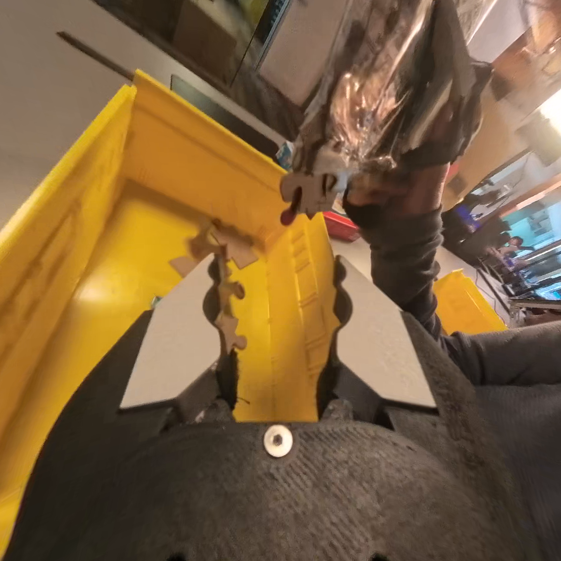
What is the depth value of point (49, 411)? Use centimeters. ~14.1 centimeters.
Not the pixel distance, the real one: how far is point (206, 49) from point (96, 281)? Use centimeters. ~291.2 centimeters.
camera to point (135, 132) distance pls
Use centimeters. ~22.2 centimeters.
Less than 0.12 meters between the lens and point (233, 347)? No.
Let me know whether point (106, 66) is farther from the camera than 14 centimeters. Yes.
